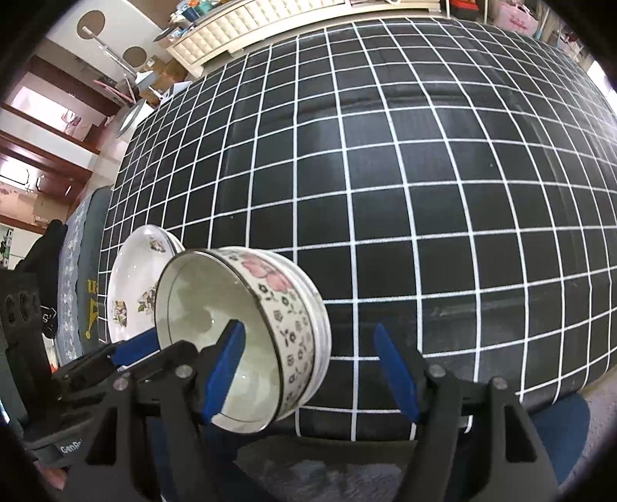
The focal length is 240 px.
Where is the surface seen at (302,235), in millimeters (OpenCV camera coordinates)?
(-6, -23, 206)

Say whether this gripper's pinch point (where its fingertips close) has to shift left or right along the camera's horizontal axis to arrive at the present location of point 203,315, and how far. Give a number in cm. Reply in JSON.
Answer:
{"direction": "left", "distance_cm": 7.2}

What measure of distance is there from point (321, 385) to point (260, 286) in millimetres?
128

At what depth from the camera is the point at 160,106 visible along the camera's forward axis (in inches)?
15.13

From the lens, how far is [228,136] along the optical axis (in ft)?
0.871

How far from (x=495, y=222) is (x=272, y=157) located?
0.227 metres

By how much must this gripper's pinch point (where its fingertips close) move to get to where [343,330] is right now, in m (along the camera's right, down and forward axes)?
(0.026, 0.017, 0.052)

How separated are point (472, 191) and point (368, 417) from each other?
209 mm

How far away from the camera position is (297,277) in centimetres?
12.8

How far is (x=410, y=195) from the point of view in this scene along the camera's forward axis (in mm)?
180

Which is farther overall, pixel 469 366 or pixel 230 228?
pixel 230 228

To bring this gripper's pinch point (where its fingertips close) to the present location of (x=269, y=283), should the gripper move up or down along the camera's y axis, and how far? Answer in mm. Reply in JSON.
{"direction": "up", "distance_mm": 27}

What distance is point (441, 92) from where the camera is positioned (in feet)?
0.594

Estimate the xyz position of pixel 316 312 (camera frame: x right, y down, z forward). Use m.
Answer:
(0.003, 0.027, 0.122)

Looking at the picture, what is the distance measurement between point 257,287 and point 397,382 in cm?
6.8

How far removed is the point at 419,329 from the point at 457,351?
38 millimetres

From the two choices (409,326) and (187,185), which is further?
(187,185)

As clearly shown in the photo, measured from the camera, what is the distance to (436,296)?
6.35 inches

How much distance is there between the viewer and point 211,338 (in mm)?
147

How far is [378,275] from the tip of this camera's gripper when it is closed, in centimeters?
7.7

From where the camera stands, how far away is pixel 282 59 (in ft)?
0.883

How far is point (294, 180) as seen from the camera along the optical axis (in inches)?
8.61

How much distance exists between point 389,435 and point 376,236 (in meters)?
0.169

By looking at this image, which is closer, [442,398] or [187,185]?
[442,398]

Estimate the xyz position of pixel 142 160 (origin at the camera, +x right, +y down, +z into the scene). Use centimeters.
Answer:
(-33.1, -20.2, 34.9)

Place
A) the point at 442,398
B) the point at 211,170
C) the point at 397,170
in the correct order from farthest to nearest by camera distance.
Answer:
the point at 211,170 > the point at 397,170 > the point at 442,398

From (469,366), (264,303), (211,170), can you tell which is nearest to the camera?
(264,303)
